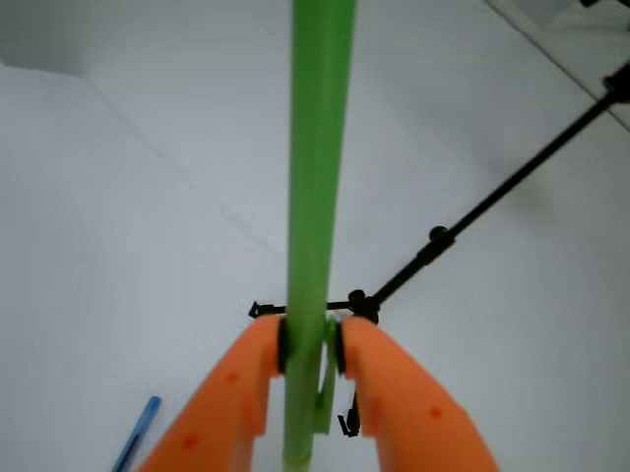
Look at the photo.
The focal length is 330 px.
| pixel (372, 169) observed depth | 44.5 cm |
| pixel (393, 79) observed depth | 40.9 cm |
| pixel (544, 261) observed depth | 42.2 cm |
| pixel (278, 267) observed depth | 50.8 cm |
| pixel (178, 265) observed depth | 39.0 cm |
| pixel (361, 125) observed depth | 43.3 cm |
